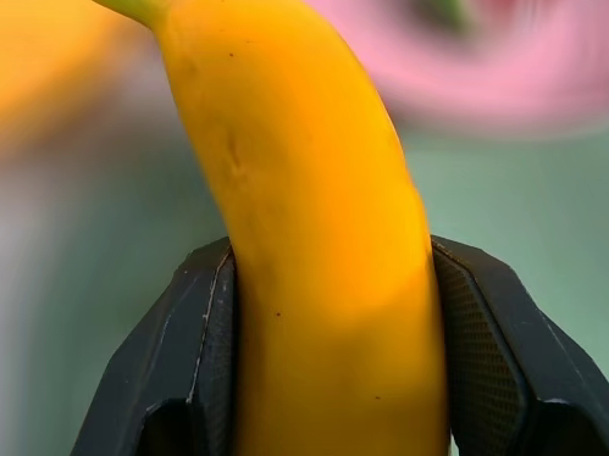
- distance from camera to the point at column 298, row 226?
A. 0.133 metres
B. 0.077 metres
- B
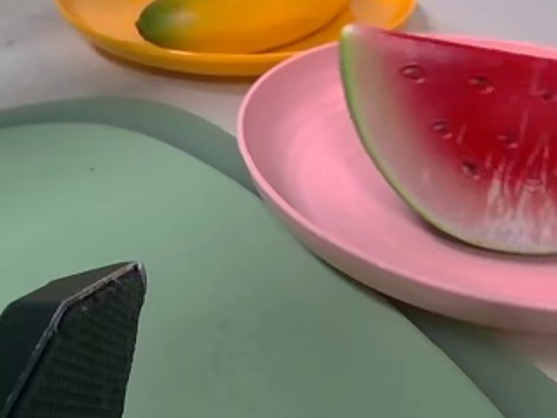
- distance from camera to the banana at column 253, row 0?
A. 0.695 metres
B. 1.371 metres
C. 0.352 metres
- C
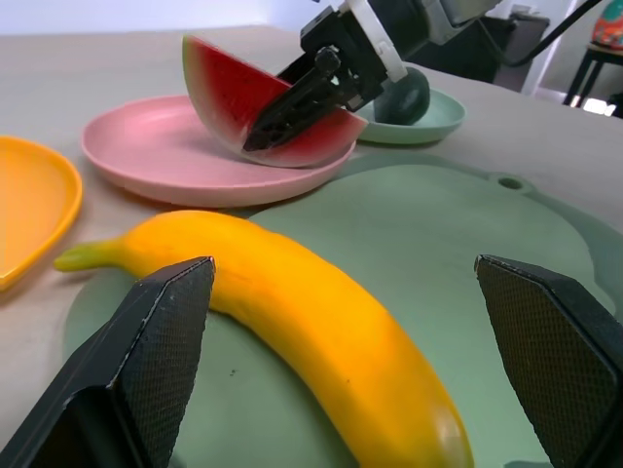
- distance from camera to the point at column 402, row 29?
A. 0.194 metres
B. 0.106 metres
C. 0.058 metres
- A
